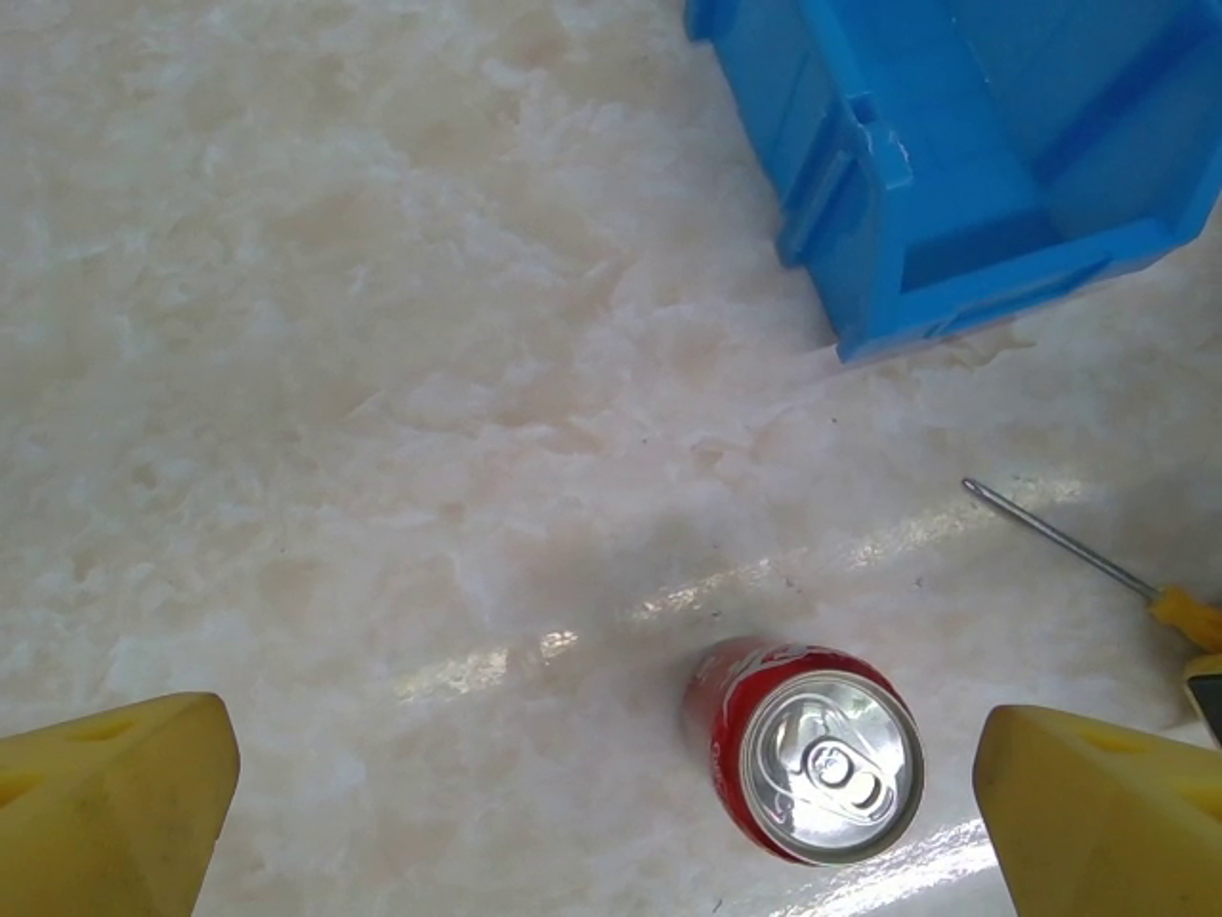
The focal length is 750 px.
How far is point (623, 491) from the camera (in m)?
0.350
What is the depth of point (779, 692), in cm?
22.3
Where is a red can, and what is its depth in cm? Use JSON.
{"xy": [808, 744], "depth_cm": 21.9}
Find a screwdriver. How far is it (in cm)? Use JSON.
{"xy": [1173, 606], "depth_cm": 32.6}
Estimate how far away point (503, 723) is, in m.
0.330
